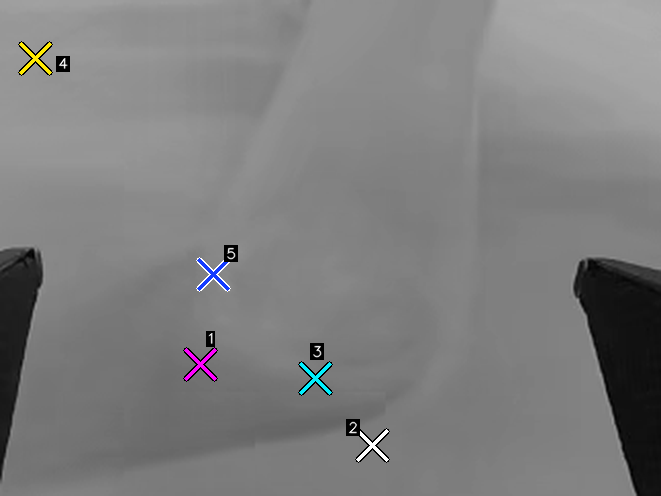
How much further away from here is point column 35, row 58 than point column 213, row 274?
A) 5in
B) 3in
A)
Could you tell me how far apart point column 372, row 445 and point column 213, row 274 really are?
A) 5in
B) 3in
B)
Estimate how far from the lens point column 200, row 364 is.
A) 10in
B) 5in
A)
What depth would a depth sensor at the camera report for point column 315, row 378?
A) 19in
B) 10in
B)
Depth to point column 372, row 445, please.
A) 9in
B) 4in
A)
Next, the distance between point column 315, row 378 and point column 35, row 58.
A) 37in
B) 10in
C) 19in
B)
